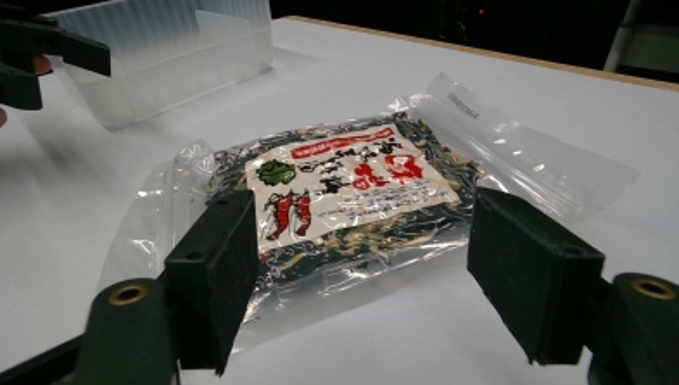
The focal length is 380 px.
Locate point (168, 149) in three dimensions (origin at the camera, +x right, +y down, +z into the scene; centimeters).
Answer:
(-15.1, -3.8, 32.8)

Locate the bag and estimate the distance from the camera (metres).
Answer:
[339,192], 0.232 metres

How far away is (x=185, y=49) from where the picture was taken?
1.632ft

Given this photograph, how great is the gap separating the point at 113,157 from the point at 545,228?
1.130 feet

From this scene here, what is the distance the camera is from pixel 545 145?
0.287m

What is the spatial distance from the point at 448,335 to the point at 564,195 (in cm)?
13.0

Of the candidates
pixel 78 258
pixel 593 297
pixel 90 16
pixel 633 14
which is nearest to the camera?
pixel 593 297

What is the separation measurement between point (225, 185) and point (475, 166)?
6.66 inches

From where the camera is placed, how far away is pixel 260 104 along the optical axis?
0.386m

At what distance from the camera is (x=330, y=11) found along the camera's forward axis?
151.1 centimetres

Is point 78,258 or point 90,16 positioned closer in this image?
point 78,258

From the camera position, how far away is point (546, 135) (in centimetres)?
30.0

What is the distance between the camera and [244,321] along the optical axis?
178 millimetres

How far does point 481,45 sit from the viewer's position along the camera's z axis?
6.607 ft

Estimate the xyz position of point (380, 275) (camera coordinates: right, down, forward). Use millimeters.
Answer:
(22, 44, 202)

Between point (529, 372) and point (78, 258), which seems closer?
point (529, 372)

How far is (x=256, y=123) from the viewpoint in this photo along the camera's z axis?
354 mm

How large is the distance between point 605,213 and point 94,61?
1.235 ft
